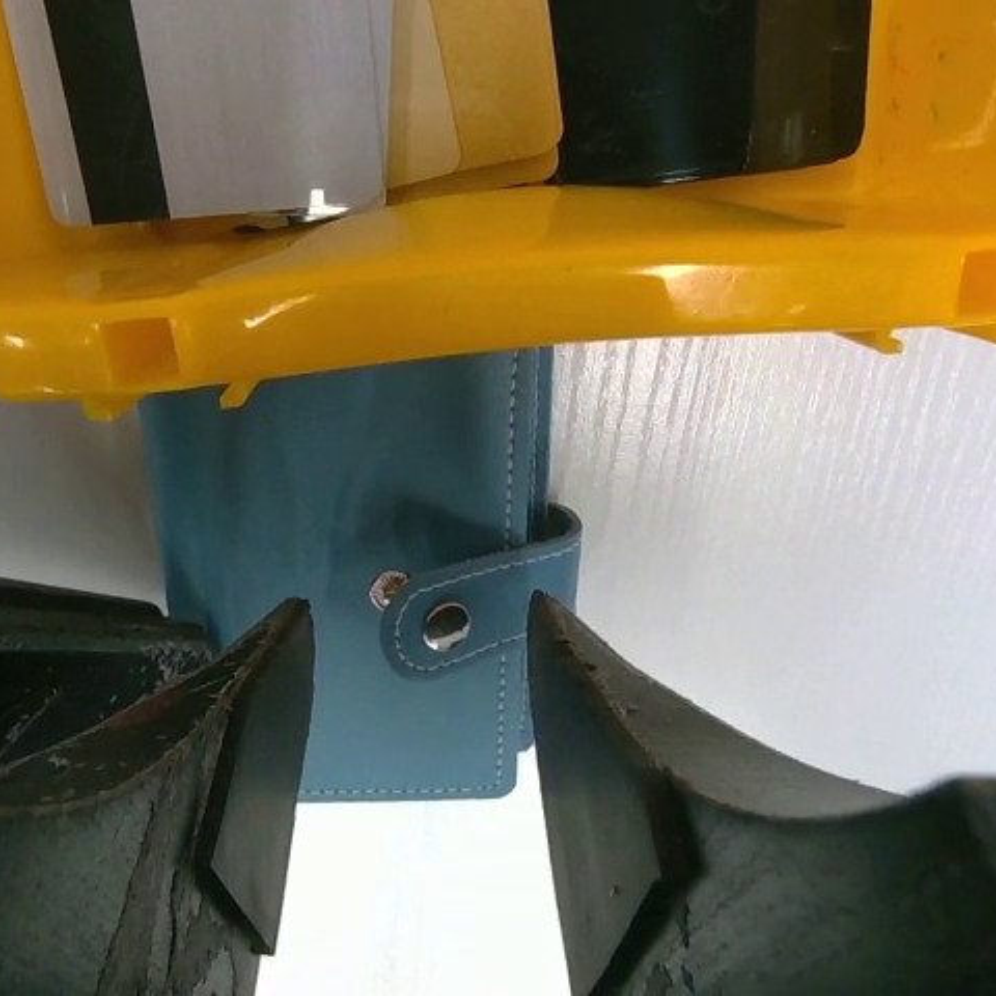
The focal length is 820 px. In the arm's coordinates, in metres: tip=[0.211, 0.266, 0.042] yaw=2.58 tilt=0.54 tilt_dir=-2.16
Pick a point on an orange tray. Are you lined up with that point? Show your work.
Orange tray: pixel (609, 291)
Where the gripper would land: (421, 597)
Error right in the picture ≈ 0.020 m
Error up in the picture ≈ 0.061 m
Picture right, in the arm's axes = (cos(yaw), sin(yaw)) = (cos(2.58), sin(2.58)) = (-0.846, 0.533)
Picture up, in the arm's axes = (-sin(yaw), cos(yaw)) = (-0.533, -0.846)
Move = error right · picture right + error up · picture up = 0.020 · (-0.846, 0.533) + 0.061 · (-0.533, -0.846) = (-0.049, -0.041) m
New position = tip + move = (0.211, 0.266) + (-0.049, -0.041) = (0.162, 0.225) m
Distance to move = √((-0.049)² + (-0.041)²) = 0.064 m
Lined up (within 0.02 m)? 0.064 ≥ 0.02, so no
